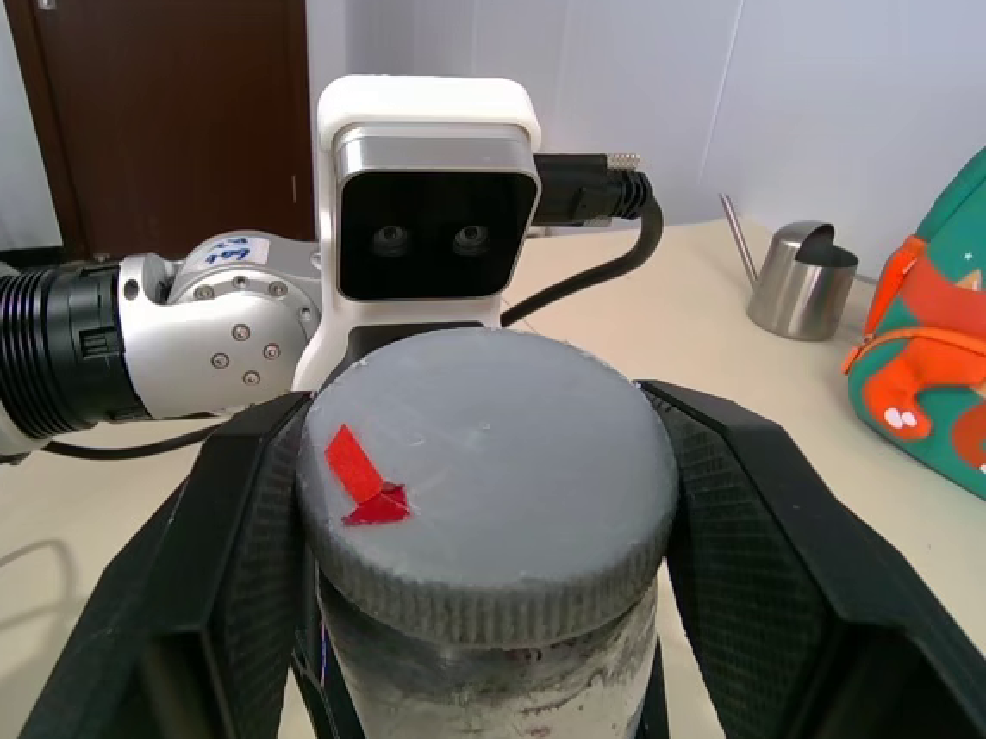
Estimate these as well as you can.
To fit around the matt grey ribbed lid, the fingers should spread 0.044 m.
The depth at the matt grey ribbed lid is 0.082 m.
